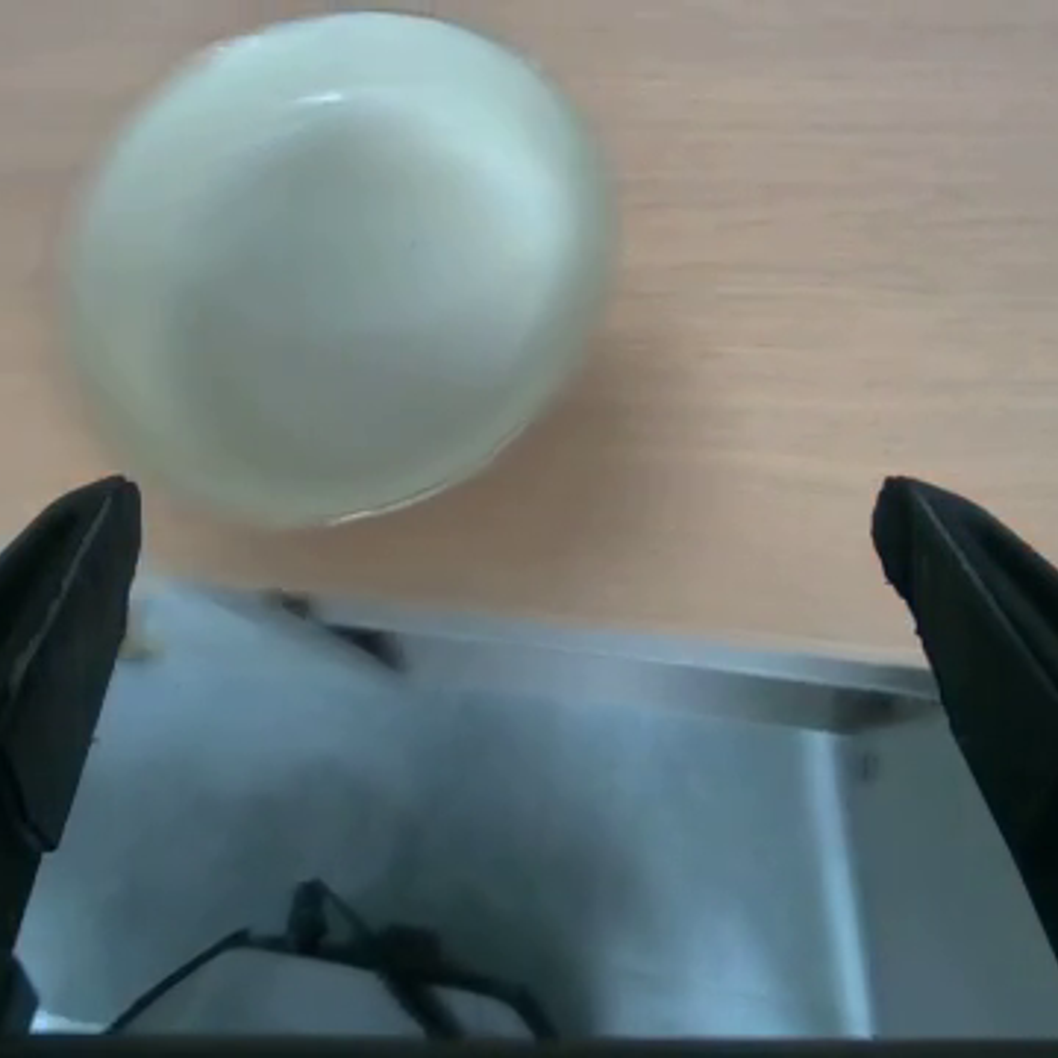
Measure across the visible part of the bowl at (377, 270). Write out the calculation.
Physical size ~ 14.0 cm
Edge pixels: (69, 270), (606, 270)
Apparent size = 606 - 69 = 537 px
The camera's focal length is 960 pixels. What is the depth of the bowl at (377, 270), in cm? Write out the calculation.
Distance from the camera = focal length * physical size / apparent size = 960 * 14.0 / 537 = 25.0 cm
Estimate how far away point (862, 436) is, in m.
0.198
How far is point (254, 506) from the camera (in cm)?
21.9
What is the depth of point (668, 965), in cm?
88.8
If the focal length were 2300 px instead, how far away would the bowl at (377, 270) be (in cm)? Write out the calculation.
Distance from the camera = focal length * physical size / apparent size = 2300 * 14.0 / 537 = 60.0 cm
